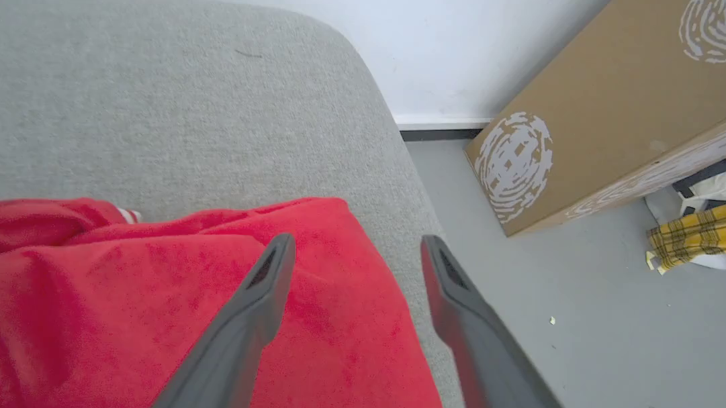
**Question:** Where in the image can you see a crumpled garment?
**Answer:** (x=98, y=297)

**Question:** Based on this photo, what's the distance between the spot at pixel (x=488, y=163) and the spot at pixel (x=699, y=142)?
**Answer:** It comes to 36.8 cm.

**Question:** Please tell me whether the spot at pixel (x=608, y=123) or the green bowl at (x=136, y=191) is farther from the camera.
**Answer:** I can't see the green bowl here.

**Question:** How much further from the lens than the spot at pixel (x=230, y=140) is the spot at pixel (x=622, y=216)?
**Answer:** 66.3 cm.

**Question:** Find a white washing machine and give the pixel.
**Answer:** I can't spot any white washing machine.

